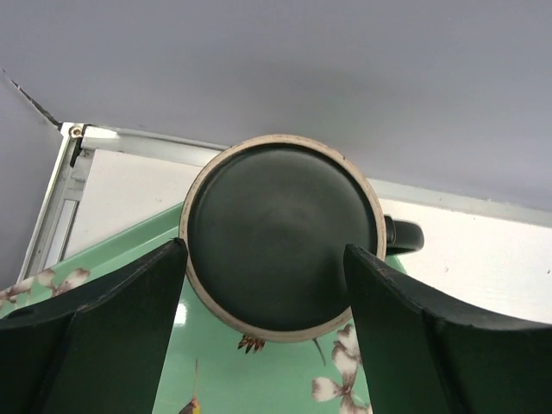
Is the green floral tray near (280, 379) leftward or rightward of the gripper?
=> right
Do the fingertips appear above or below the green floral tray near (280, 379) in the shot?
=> above
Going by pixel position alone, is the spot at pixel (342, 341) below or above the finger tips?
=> below
